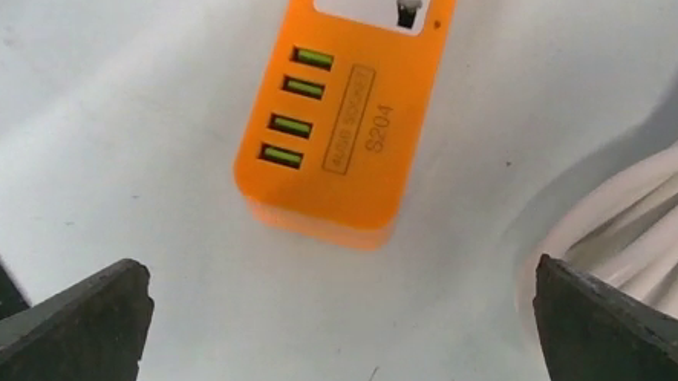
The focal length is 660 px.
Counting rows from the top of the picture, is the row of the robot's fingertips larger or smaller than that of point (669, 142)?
Larger

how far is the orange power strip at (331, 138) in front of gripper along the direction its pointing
Roughly 2.1 inches

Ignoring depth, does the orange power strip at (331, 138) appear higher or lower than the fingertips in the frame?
Higher

